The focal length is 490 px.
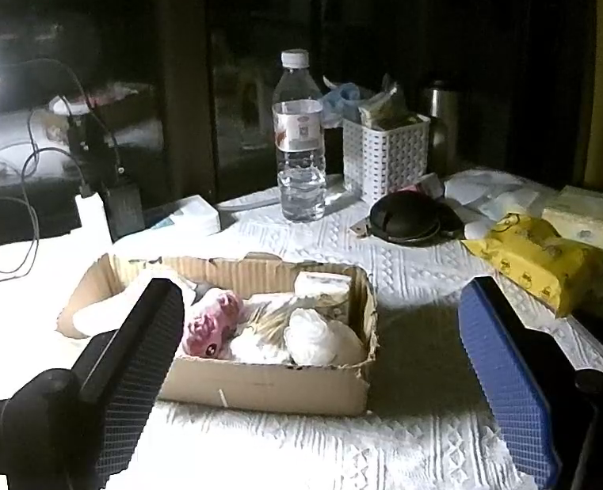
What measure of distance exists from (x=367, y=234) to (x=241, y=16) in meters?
0.352

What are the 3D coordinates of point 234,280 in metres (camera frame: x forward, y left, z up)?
(0.464, 0.063, -0.035)

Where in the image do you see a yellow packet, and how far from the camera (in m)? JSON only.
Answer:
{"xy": [539, 258], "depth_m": 0.466}

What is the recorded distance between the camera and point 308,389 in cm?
35.9

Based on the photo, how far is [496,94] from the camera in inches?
36.67

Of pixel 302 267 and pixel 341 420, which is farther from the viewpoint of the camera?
pixel 302 267

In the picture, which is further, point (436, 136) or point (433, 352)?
point (436, 136)

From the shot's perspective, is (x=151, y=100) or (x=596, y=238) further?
(x=151, y=100)

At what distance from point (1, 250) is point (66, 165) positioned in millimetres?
149

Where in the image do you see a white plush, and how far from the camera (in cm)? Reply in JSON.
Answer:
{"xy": [321, 337], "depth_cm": 36.0}

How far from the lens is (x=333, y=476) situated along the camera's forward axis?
33.1 centimetres

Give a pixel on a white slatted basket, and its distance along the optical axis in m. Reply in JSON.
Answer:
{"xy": [384, 151], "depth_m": 0.638}

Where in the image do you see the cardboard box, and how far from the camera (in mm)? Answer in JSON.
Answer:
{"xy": [265, 389], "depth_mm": 362}

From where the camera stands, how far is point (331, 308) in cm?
42.0

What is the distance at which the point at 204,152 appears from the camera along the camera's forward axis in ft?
2.323

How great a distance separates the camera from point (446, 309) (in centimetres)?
48.7

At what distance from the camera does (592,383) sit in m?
0.077

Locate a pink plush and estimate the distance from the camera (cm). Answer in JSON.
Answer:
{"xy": [214, 325], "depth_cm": 38.9}

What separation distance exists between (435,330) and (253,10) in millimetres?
492

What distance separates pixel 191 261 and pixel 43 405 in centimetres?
38.7

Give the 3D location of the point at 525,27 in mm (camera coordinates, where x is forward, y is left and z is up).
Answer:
(892, -485, 452)

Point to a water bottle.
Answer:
(301, 143)

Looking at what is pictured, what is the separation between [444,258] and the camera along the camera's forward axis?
0.565 meters
